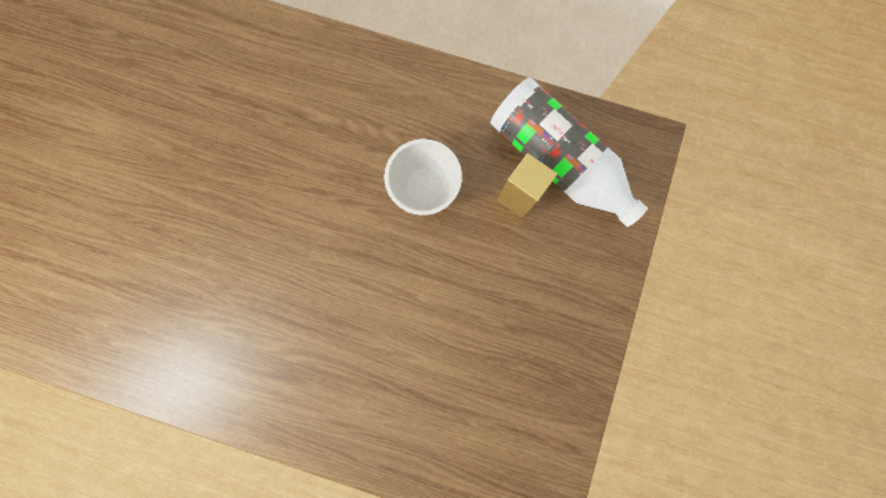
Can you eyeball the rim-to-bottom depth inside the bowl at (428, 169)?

43 mm

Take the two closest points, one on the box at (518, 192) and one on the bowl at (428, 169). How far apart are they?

46 mm

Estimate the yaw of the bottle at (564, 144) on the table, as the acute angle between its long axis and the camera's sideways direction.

44 degrees

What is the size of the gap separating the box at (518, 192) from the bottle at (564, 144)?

15 mm

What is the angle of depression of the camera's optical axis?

84 degrees

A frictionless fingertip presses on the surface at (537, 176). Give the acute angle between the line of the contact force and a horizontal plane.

90 degrees

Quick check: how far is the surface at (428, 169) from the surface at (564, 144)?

163 mm

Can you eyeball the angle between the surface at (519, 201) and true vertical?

0 degrees

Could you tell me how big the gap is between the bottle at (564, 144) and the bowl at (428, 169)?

62 mm

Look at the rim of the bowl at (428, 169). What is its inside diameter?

79 mm

